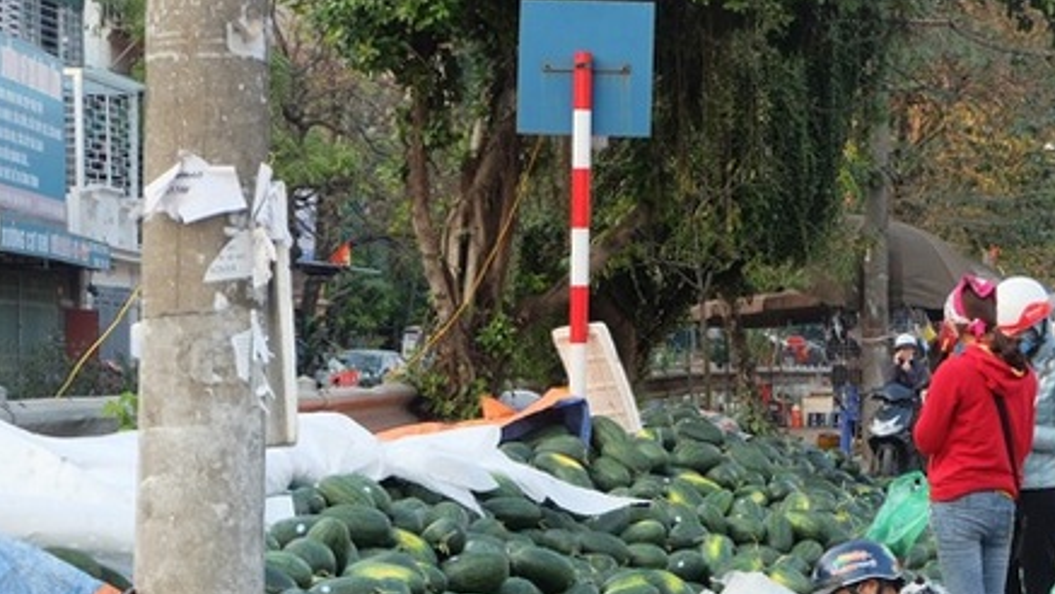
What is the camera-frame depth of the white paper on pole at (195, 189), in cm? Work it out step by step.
Edge pixels: (142, 202), (247, 202)
True size across the view ≈ 26.3 cm
Size in the image = 247 - 142 = 105 px
Focal length ≈ 2360 px
Depth = focal length × true size / size in the image = 2360 × 26.3 / 105 = 591.1 cm
